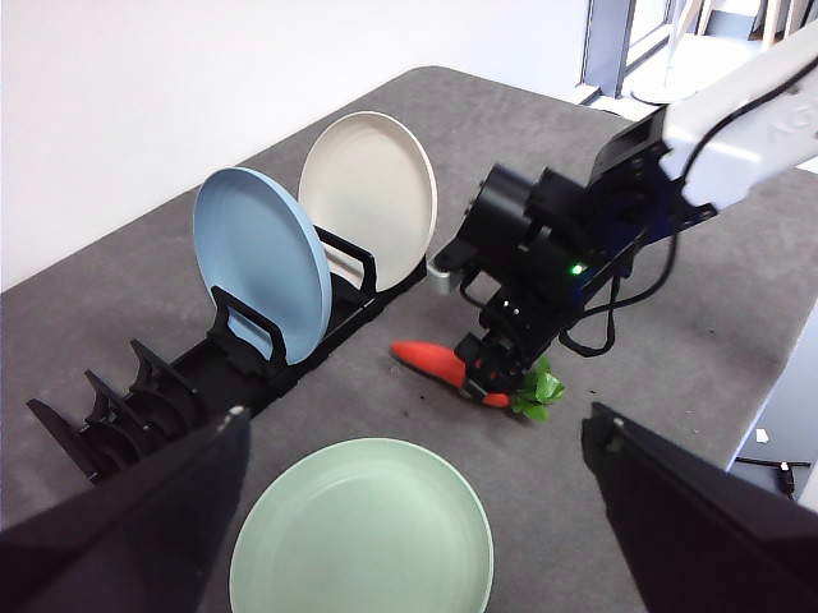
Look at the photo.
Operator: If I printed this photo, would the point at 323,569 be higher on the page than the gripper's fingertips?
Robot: no
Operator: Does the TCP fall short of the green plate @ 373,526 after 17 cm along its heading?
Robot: yes
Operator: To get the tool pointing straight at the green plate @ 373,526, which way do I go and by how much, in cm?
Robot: left 3.7 cm / down 27.1 cm
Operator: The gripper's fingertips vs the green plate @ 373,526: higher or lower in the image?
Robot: higher
